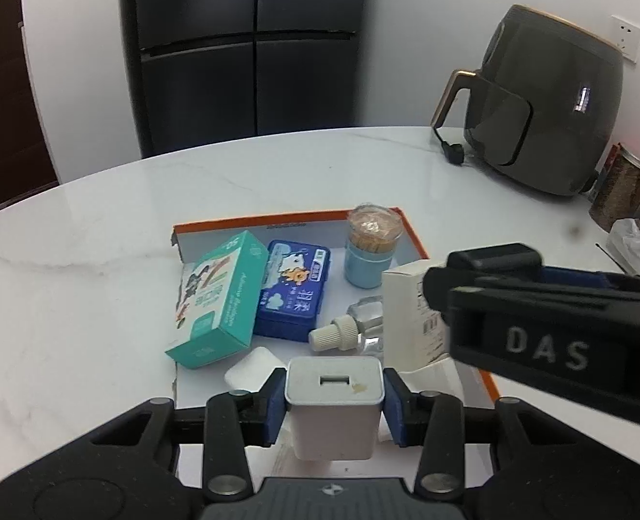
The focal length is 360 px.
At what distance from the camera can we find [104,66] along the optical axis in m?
0.885

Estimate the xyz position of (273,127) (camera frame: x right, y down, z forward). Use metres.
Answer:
(-0.181, -0.508, 1.312)

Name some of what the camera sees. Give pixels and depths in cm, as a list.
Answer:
- white marble table [70,303]: 30.3 cm

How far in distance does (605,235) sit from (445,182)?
11.31 inches

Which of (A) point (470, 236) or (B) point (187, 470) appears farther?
(A) point (470, 236)

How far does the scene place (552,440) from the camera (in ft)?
0.222

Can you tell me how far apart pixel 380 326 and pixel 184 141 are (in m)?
1.194

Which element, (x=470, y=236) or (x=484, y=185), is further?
(x=484, y=185)

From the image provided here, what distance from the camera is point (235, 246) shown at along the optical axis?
0.274m

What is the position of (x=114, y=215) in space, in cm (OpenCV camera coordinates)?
(-26.3, -6.3, 41.0)

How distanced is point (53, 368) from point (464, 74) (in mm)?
656

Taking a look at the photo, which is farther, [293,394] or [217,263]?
[217,263]

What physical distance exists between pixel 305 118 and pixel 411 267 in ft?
4.003

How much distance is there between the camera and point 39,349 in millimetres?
259

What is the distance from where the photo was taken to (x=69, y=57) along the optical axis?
802 mm

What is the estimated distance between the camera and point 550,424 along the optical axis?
2.81 inches

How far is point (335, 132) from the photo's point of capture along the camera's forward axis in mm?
600

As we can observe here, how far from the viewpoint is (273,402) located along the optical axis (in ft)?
0.353
